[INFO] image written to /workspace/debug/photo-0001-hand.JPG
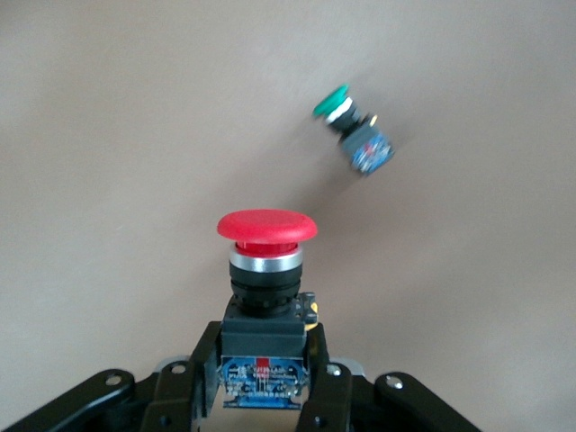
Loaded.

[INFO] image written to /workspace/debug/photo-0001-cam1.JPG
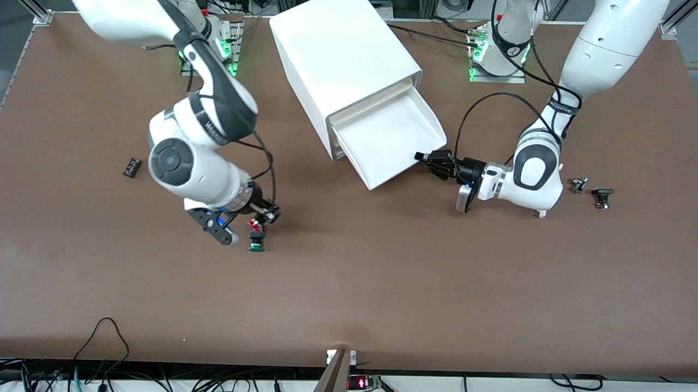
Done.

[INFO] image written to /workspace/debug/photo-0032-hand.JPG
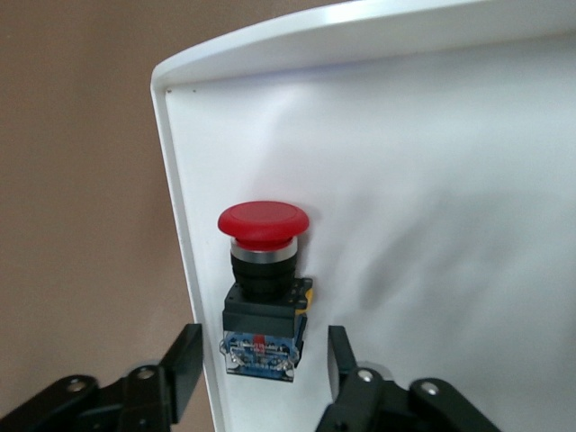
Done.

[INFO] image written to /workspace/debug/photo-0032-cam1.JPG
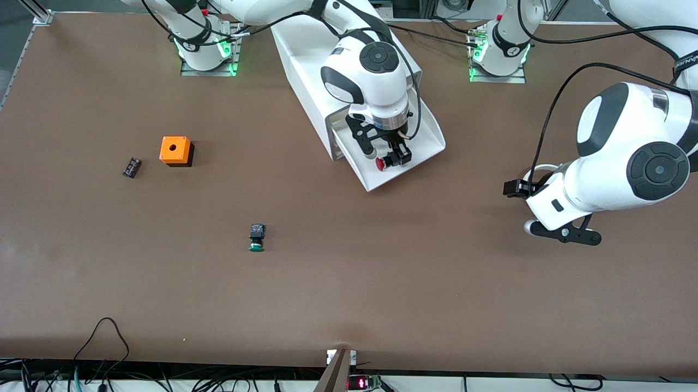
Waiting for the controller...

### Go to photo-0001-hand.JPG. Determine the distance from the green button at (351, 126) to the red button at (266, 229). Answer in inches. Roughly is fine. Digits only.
8

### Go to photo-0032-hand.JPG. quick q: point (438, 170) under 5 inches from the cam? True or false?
False

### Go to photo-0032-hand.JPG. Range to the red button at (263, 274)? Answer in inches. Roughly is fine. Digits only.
7

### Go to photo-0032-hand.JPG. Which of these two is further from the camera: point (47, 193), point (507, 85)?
point (47, 193)

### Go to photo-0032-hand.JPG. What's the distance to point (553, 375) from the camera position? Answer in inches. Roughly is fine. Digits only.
8

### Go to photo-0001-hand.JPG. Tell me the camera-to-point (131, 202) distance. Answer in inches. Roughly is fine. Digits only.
15

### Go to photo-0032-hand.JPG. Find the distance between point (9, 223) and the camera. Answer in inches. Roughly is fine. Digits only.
12

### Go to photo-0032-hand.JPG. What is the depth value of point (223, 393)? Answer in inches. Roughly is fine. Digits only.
10

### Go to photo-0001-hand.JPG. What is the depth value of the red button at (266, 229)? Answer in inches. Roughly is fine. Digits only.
5

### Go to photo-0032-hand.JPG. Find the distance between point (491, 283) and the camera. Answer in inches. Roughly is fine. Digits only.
8

